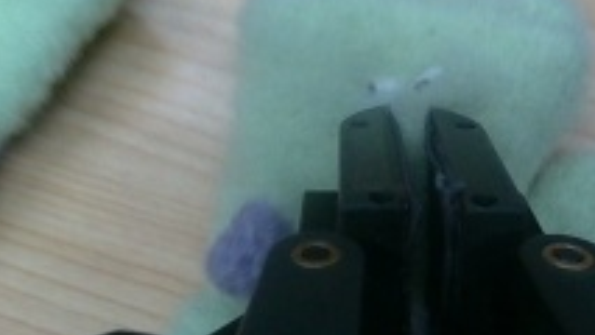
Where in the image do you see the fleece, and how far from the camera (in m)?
(412,34), 0.094 m

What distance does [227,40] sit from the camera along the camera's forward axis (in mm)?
148

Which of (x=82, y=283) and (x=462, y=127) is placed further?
(x=82, y=283)

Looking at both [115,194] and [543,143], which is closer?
[543,143]

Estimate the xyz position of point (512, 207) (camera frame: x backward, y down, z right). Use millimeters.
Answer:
(-68, 5, 25)

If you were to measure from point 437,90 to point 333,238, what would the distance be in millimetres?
36

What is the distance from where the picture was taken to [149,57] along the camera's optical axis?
0.487 ft

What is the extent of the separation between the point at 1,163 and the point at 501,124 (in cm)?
11.0

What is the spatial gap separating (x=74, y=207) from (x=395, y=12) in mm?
82

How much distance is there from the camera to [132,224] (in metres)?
0.133

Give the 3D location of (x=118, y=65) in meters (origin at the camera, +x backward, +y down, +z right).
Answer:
(-0.148, -0.025, -0.043)

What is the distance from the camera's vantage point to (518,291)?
2.63 inches

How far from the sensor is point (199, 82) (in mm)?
144

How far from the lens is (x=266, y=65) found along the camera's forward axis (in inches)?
4.02

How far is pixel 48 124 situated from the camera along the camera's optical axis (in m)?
0.144

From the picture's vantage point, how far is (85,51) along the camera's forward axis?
151 mm

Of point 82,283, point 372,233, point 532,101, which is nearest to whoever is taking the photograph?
point 372,233

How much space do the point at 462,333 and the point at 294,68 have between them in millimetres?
50
